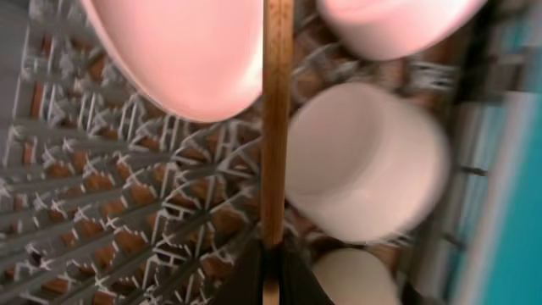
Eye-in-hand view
**How far off is the white bowl at (365, 161) from whoever took this picture?**
15.7 cm

**What is the distance between the wooden chopstick at (274, 119) and the point at (235, 236), measured point to point?**
23.7 cm

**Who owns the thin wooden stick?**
The photo can't tell me who owns the wooden stick.

**is the wooden chopstick at (274, 119) closer than 9.3 cm to the camera
Return a boolean.**
True

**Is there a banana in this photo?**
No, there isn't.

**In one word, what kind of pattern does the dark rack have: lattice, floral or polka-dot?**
Lattice

**distance camera the point at (74, 130)**
30.0 cm

